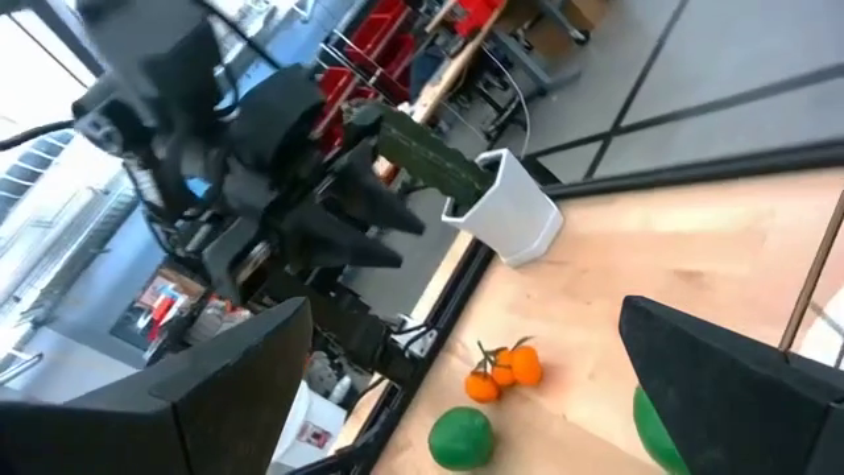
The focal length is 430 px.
from the fingertips, is the pepper located at x=462, y=440 under 0.3m away
A) Yes
B) No
B)
